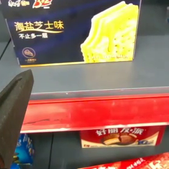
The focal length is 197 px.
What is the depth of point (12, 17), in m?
0.245
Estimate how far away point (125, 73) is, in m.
0.265
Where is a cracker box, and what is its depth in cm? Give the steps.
Pixel: (70, 20)
Edge pixels: (6, 23), (138, 16)
Span in the image = sqrt((138 - 6)**2 + (23 - 16)**2) = 132 px
Actual span ~ 16.9 cm
Distance from the camera = focal length * actual span / span in the image = 197 * 16.9 / 132 = 25.2 cm
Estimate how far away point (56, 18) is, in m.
0.251
